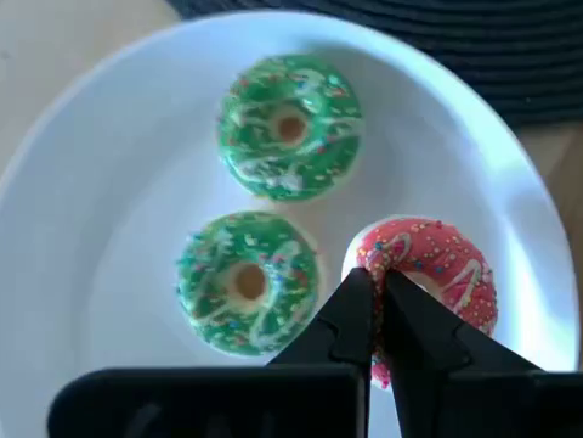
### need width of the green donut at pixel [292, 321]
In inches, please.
1.8 inches

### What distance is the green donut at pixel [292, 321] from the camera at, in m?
0.126 metres

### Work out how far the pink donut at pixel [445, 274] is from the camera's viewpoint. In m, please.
0.107 metres

